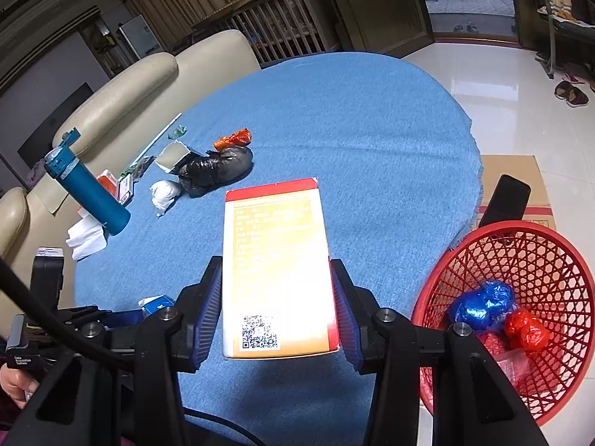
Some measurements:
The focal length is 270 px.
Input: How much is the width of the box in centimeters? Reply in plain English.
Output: For the box, the width is 4.6 cm.
